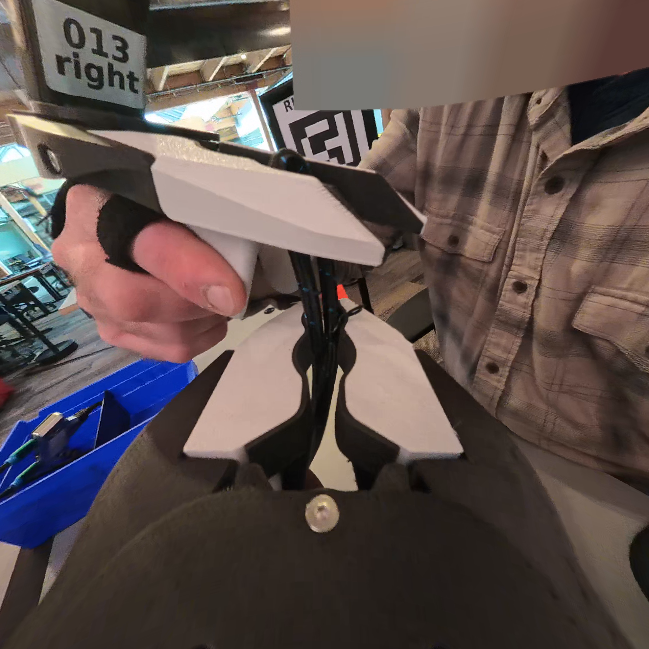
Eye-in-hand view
Estimate how far from the lens pixel (x=237, y=4) is. Give it in centimetres.
342 centimeters
What's the z-distance of pixel (x=216, y=12) from the camera? Give it in centimetres.
332 centimeters
distance camera pixel (x=63, y=350)
Give it in centimetres.
298 centimeters
If I'm looking through this camera, how far away is pixel (x=122, y=218)? Give it in centimetres.
9 centimeters
Tell me how far into the scene pixel (x=40, y=104) sits, measured from the camera. Give it in centimetres.
10 centimeters
Pixel (x=484, y=229) is how far from the camera? Give it in centimetres.
29 centimeters
From the camera, how far is pixel (x=50, y=360)? Give it in centimetres.
293 centimeters
